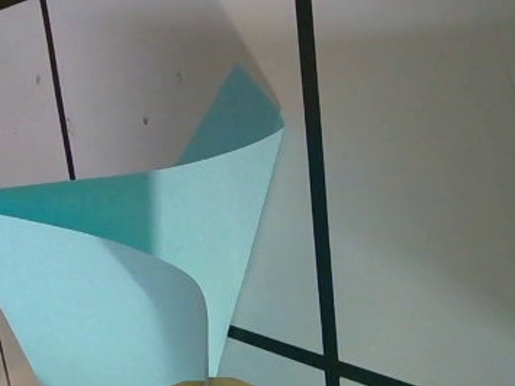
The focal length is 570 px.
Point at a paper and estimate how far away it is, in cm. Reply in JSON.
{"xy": [112, 273], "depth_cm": 12.3}
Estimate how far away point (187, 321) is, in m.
0.130
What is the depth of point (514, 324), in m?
0.098
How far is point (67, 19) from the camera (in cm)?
17.4
